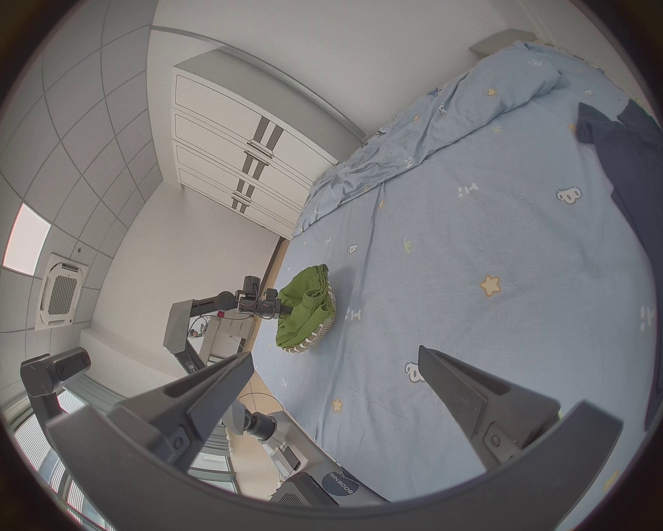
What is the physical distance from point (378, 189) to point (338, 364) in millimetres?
637

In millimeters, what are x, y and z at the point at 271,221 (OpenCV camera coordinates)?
(-794, -593, 2290)

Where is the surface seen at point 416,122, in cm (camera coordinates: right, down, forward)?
(32.6, -54.1, 52.3)

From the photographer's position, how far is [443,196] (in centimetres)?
39.5

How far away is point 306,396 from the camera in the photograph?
1.570ft

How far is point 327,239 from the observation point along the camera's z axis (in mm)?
855

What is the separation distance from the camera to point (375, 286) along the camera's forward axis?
470 millimetres

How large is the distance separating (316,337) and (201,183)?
2356mm

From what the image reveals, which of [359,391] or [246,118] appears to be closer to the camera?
[359,391]

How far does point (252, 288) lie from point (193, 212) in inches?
134.35

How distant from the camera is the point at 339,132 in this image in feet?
4.334

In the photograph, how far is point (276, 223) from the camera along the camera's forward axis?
2288 millimetres

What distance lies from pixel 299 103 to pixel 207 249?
2866mm

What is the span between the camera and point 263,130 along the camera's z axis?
1.091 meters

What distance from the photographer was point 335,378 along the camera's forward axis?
42.7cm

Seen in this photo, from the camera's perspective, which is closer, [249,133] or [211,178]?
[249,133]

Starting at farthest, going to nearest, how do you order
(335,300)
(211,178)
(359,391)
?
(211,178)
(335,300)
(359,391)

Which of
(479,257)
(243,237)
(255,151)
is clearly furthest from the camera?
(243,237)

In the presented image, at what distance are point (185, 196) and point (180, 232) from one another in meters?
0.731

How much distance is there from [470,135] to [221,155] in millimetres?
1861

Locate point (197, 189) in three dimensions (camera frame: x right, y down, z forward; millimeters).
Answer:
(-1759, -1004, 1914)

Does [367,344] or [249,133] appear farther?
[249,133]

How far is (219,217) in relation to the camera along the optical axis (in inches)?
120.29
